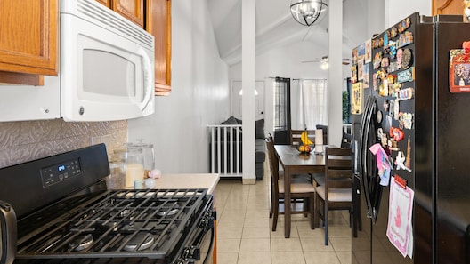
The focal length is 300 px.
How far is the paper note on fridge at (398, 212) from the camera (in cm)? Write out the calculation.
Opposite edges: (401, 183), (399, 252)
Real size ≈ 32.9 cm
Apparent size = √((401 − 399)² + (252 − 183)²) = 69 px
Depth = focal length × real size / apparent size = 300 × 32.9 / 69 = 143.0 cm
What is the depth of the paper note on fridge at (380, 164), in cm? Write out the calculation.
Opposite edges: (375, 143), (388, 185)
Real size ≈ 23.8 cm
Apparent size = √((388 − 375)² + (185 − 143)²) = 44 px
Depth = focal length × real size / apparent size = 300 × 23.8 / 44 = 162.3 cm
